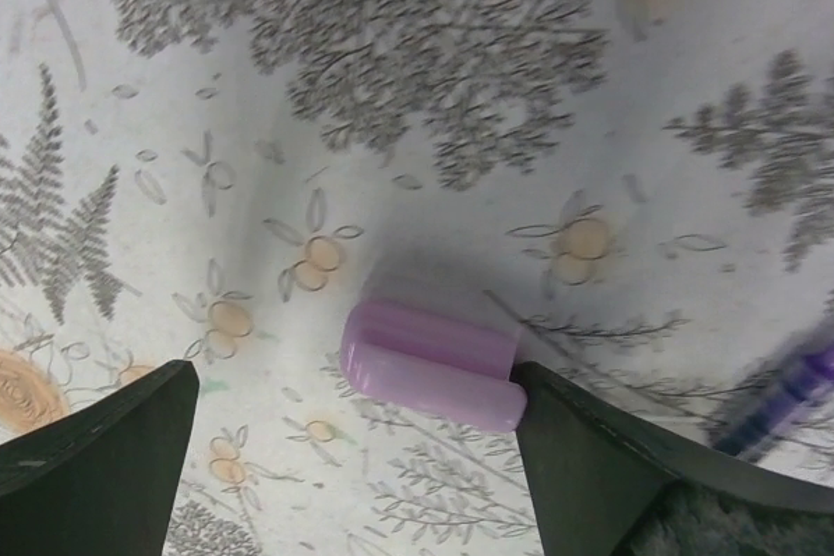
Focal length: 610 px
Question: After giving the photo a quarter turn to the right, is the gripper below or above the dark purple pen @ (792, 392)?
Answer: above

Question: Which appears later when sweeping across the photo from right to left, the lilac pen cap @ (435, 363) or the dark purple pen @ (792, 392)?
Answer: the lilac pen cap

